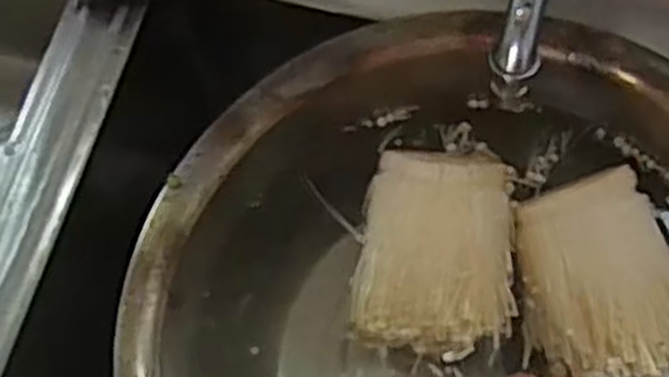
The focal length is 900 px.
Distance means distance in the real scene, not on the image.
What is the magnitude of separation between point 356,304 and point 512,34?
9.57 inches

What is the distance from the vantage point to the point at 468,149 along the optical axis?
0.607m

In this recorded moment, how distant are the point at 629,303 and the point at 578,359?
0.160ft

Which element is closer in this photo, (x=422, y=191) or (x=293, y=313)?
(x=422, y=191)

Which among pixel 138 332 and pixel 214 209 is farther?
pixel 214 209

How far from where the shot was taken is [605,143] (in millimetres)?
606

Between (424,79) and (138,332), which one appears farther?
(424,79)

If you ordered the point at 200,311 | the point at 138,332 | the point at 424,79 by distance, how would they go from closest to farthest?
the point at 138,332 → the point at 200,311 → the point at 424,79

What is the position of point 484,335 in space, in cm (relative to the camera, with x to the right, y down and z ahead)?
(9.6, 9.3, 56.3)

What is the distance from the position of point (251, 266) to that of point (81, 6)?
0.643 feet

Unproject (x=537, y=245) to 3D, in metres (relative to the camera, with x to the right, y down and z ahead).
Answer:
(0.129, 0.036, 0.560)

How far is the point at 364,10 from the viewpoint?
611 mm

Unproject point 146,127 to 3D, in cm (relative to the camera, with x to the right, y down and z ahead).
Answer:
(-15.2, -4.9, 77.1)

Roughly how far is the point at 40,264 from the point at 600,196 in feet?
1.106

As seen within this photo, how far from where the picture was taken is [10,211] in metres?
0.563

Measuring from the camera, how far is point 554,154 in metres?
0.598

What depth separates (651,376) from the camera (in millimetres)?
542

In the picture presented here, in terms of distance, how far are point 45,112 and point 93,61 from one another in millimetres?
43

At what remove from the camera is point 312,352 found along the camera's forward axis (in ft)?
2.032

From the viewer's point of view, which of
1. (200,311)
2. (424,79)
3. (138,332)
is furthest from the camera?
(424,79)

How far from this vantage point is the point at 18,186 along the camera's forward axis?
56.7 cm

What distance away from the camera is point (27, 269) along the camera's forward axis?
54.5 centimetres

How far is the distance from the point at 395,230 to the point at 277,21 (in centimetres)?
25.3
